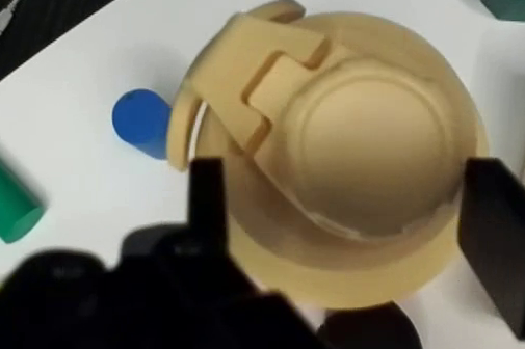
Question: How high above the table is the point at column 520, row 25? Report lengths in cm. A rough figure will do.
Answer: 0 cm

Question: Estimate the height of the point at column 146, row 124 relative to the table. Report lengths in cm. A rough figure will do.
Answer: 5 cm

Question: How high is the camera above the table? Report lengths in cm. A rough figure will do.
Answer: 42 cm

